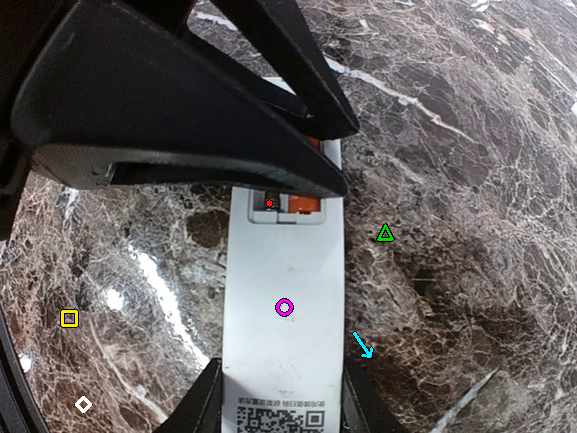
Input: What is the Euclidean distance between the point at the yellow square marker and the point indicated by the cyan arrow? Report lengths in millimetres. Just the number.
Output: 128
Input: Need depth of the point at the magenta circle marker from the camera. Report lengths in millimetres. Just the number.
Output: 86
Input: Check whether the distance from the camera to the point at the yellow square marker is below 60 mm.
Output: No
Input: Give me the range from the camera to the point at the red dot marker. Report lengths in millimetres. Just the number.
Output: 96
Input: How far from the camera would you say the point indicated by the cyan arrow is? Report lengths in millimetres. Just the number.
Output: 97
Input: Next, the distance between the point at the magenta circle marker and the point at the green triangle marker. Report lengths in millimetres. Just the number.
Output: 49
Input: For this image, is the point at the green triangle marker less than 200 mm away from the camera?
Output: Yes
